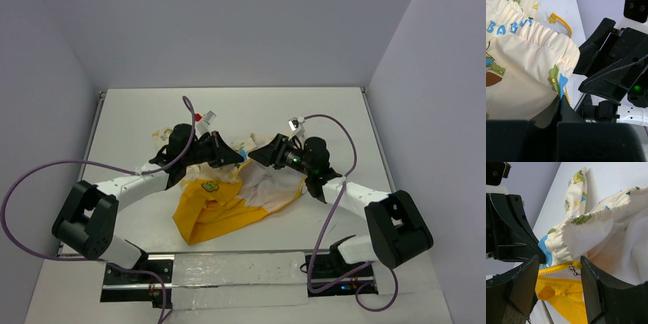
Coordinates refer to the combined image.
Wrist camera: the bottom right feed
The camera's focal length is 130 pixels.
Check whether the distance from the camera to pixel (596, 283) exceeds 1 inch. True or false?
True.
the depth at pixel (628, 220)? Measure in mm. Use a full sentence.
Pixel (628, 220) appears at a camera distance of 227 millimetres.
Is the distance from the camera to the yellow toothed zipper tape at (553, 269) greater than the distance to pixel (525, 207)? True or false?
False.
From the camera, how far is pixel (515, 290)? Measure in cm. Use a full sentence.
From where the picture was taken, pixel (515, 290) is about 7.6 centimetres away.
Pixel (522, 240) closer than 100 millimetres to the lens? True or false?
False.
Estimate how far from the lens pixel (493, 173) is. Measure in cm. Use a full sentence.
The range from the camera to pixel (493, 173) is 18.6 centimetres.
